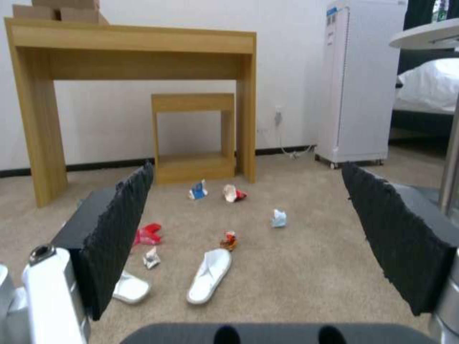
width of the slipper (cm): 9
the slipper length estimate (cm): 23
